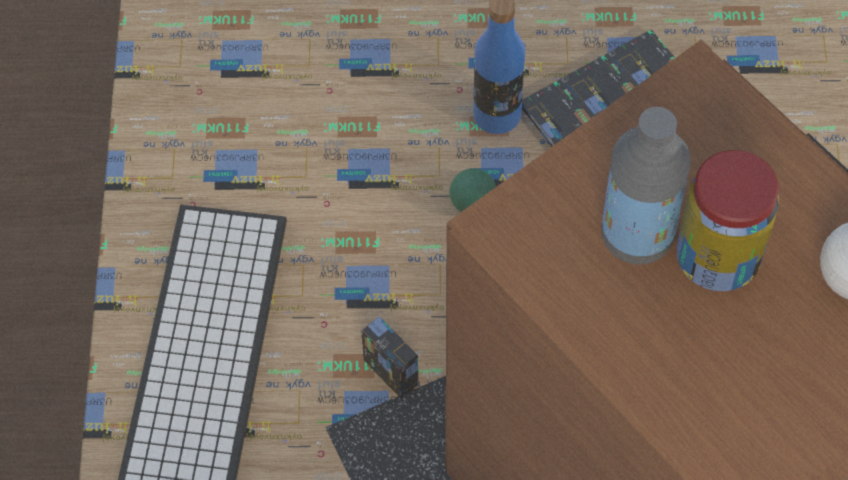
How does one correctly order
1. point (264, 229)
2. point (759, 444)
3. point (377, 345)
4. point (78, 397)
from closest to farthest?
1. point (759, 444)
2. point (377, 345)
3. point (264, 229)
4. point (78, 397)

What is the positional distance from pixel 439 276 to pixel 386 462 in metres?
0.245

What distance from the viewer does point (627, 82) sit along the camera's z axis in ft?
7.931

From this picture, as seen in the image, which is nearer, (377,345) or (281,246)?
(377,345)

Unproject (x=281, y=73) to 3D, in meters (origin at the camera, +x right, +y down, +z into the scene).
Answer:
(-0.179, -0.210, 2.445)

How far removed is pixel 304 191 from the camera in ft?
7.749

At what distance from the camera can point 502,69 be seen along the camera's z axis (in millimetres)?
2276

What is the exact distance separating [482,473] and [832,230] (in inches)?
21.25

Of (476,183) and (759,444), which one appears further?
(476,183)

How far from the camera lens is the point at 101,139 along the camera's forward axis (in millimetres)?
3491

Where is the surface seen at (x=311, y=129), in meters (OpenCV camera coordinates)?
(-0.139, -0.137, 2.405)

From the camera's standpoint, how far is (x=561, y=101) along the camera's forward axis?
240.5cm

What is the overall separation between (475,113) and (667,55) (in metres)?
0.258

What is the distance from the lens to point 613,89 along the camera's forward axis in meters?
2.413

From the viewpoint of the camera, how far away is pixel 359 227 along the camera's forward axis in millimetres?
2337

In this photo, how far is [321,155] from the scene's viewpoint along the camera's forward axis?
2386 millimetres

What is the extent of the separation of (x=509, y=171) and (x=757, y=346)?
0.779 metres

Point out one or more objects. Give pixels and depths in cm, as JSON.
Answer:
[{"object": "bottle", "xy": [645, 189], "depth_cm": 156.4}, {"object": "jar", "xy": [728, 220], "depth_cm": 155.5}]
